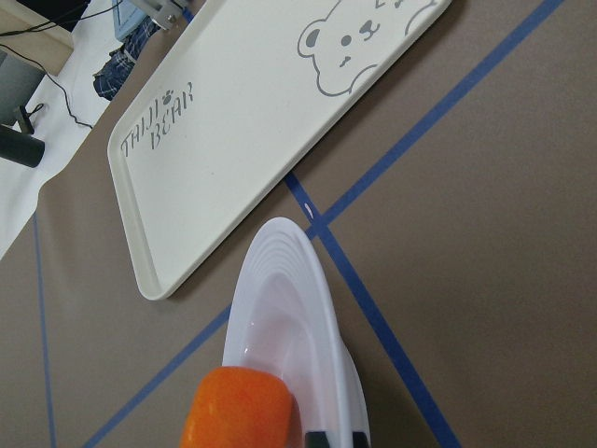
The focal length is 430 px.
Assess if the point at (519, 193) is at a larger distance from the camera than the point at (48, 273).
No
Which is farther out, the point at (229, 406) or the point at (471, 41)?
The point at (471, 41)
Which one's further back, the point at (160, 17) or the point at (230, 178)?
The point at (160, 17)
